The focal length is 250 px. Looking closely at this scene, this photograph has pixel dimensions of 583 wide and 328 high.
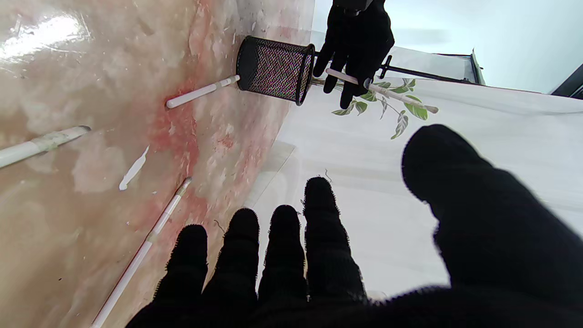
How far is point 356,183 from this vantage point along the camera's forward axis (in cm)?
70.4

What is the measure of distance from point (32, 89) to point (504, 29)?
243.5cm

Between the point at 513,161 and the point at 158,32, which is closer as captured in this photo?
the point at 158,32

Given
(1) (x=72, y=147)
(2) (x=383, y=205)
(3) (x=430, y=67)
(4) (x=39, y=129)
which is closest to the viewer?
(4) (x=39, y=129)

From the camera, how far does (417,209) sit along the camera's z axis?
2.196ft

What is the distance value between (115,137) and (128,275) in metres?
0.150

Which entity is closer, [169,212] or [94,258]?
[94,258]

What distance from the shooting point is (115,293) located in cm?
24.2

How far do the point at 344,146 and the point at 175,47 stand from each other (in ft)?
2.070

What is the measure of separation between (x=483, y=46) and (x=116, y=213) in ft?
7.849

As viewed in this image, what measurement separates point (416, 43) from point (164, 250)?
222.3cm

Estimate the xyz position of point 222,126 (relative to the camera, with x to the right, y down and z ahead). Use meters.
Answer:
(-0.091, -0.054, 0.374)

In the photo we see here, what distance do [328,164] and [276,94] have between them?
0.401 metres

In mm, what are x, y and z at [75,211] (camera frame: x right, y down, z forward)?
(-150, 35, 177)

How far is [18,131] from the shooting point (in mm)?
130

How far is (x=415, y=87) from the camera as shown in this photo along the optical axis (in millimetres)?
1006

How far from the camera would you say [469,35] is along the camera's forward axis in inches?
69.48

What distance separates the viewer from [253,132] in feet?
1.719

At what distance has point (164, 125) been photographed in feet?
0.805

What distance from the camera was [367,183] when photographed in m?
0.708

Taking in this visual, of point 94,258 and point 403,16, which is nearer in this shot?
point 94,258

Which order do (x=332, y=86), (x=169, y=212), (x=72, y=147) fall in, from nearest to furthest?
1. (x=72, y=147)
2. (x=169, y=212)
3. (x=332, y=86)

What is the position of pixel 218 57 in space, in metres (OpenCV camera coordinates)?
(-0.080, -0.131, 0.310)
